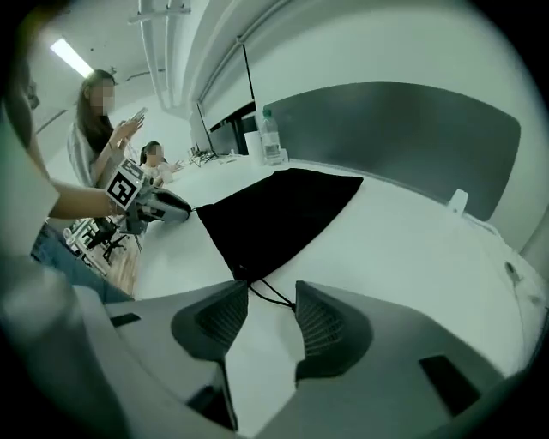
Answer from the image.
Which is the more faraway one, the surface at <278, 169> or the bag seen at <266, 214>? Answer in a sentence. When the surface at <278, 169> and the bag seen at <266, 214> are compared by camera distance, the farther is the surface at <278, 169>.
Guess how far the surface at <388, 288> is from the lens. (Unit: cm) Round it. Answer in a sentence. The z-distance from the camera to the surface at <388, 288> is 11 cm.
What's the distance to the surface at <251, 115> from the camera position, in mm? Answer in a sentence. The surface at <251, 115> is at a depth of 985 mm.
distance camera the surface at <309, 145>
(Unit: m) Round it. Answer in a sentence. The surface at <309, 145> appears at a camera distance of 0.42 m.
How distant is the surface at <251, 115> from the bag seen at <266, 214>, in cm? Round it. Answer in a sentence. Going straight from the bag seen at <266, 214> to the surface at <251, 115> covers 121 cm.
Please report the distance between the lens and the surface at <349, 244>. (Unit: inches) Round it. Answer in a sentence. Relative to the camera, the surface at <349, 244> sits at a depth of 6 in.
